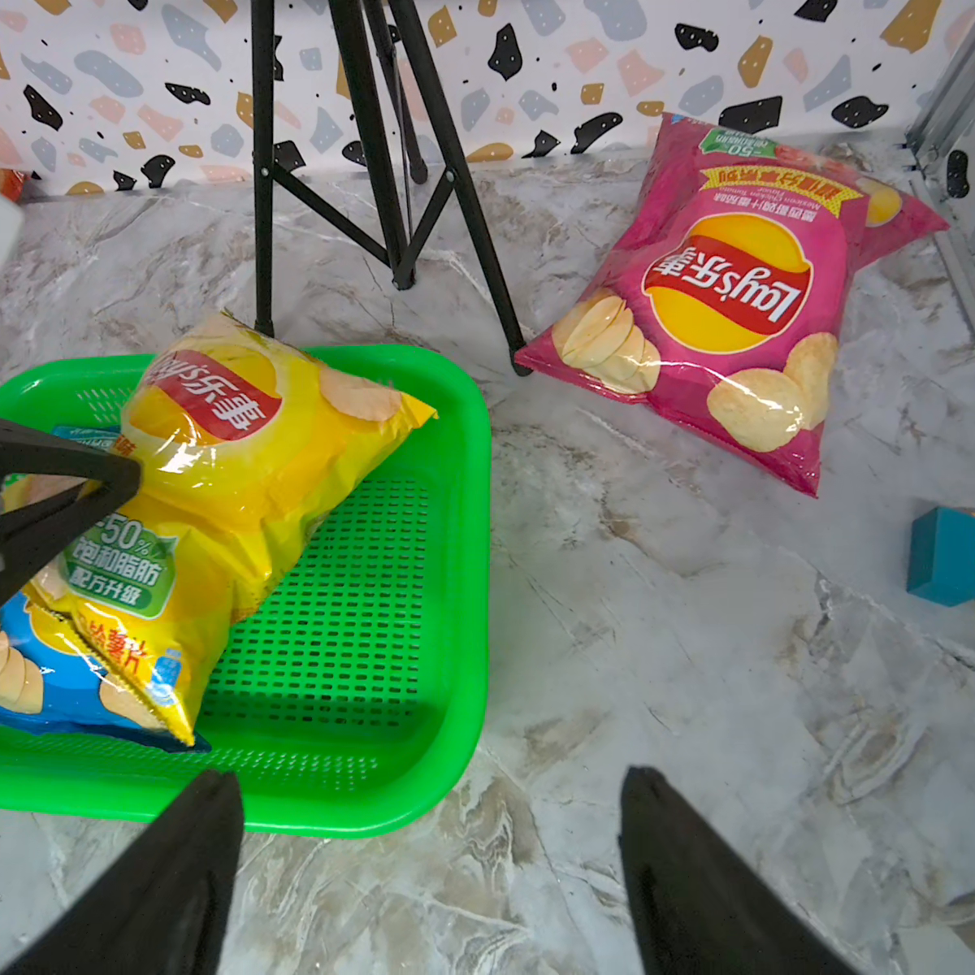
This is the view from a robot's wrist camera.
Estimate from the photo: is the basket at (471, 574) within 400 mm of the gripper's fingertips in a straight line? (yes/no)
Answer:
Yes
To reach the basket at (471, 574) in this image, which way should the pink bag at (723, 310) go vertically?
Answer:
down
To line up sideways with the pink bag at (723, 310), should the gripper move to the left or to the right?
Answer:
right
